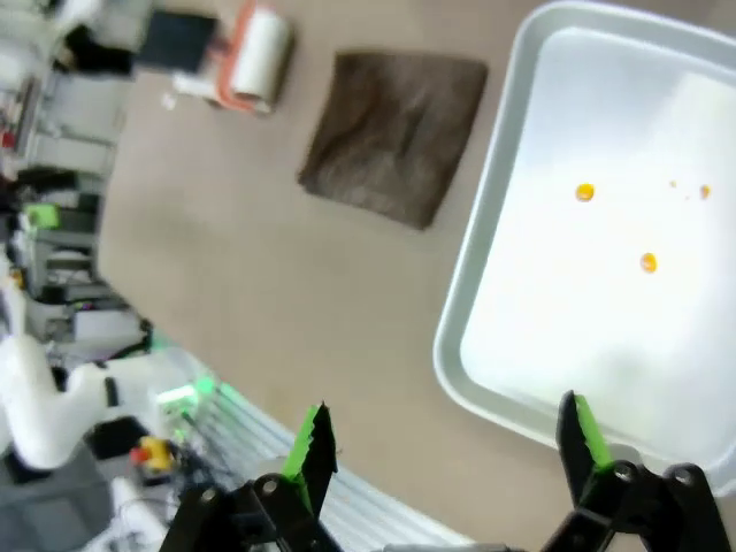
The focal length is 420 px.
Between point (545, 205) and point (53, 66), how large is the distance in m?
2.151

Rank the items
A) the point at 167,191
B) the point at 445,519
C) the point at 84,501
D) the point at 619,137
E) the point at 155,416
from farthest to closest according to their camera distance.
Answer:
the point at 84,501 → the point at 155,416 → the point at 167,191 → the point at 445,519 → the point at 619,137

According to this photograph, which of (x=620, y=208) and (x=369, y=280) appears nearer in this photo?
(x=620, y=208)

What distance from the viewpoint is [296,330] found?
1.492 ft

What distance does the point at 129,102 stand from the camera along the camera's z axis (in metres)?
0.704

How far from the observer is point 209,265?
21.18 inches

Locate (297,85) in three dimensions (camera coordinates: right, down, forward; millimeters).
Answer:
(-75, -237, 449)

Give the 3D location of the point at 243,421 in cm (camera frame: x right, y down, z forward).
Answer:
(-20.2, 22.7, 67.3)

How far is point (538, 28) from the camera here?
286mm

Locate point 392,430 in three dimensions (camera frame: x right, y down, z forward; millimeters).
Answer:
(30, 137, 390)

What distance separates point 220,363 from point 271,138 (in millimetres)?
298

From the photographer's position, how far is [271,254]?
0.473 m

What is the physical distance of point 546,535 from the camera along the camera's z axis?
303 millimetres

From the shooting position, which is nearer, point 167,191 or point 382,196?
point 382,196

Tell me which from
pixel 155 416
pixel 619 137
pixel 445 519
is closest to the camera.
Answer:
pixel 619 137

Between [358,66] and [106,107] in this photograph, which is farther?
[106,107]

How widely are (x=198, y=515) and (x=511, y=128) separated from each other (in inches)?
13.04

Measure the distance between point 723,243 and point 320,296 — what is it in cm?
37.8

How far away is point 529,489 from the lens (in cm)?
31.5

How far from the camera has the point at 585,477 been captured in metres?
0.088

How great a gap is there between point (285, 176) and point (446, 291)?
22.8 cm

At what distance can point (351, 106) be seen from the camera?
1.307 feet

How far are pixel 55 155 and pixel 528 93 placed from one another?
2.822 metres
